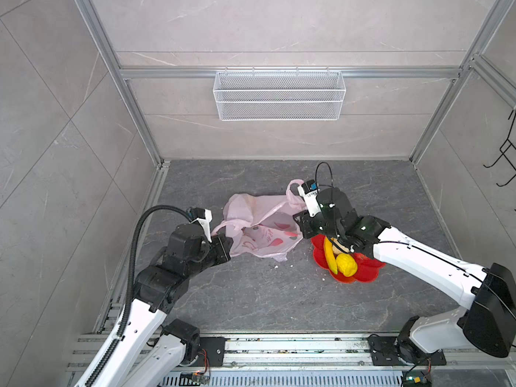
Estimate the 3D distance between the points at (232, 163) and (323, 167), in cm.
41.2
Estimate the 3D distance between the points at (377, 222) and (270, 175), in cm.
63.9
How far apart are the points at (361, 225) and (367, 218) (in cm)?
2.7
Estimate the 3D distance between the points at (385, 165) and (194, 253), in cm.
97.2
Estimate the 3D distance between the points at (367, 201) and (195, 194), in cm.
70.7
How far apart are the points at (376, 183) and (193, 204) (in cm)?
76.9
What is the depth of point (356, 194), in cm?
110.9
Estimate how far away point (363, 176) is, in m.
1.184
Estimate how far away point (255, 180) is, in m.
1.152
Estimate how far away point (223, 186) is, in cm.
113.4
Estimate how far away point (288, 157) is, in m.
1.269
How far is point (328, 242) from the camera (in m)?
0.924
